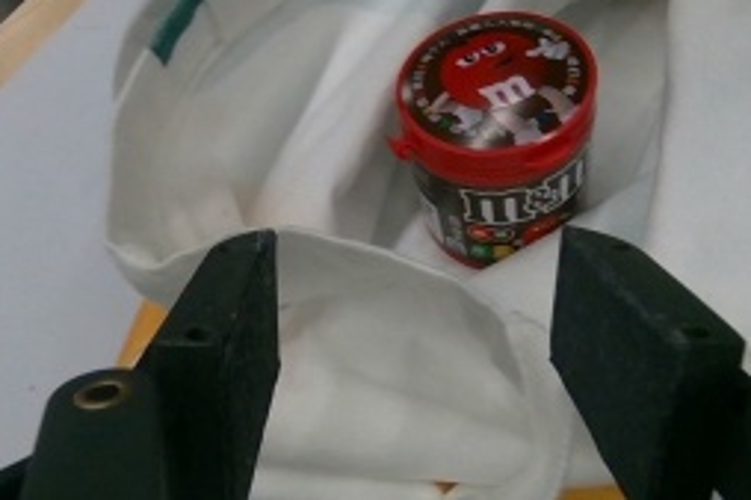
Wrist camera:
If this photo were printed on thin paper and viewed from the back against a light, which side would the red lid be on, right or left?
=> left
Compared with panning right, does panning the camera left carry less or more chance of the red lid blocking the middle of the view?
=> less
